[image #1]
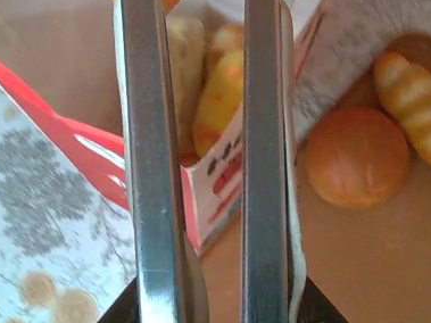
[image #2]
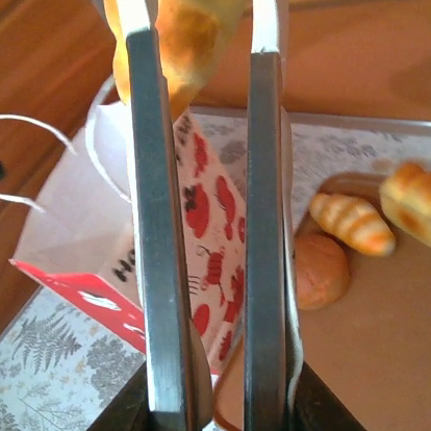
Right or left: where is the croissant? right
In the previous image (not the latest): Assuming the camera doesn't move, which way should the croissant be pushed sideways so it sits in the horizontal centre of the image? left
